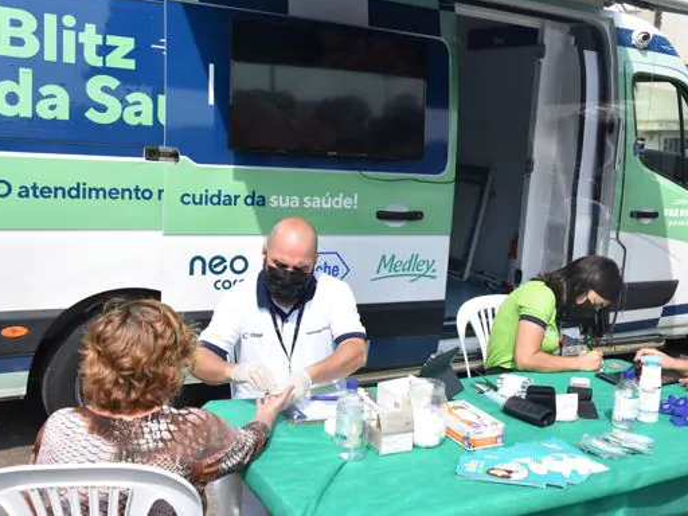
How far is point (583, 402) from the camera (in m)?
2.59
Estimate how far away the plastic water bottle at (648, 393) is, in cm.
248.8
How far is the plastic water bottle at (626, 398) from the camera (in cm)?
240.8
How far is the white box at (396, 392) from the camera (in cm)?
226.4
